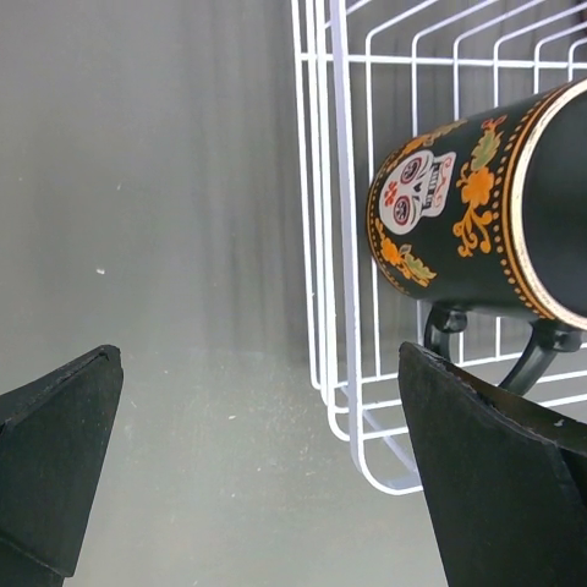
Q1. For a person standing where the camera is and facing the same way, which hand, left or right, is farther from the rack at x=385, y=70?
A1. left

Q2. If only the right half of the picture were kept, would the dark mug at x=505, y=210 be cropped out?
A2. no

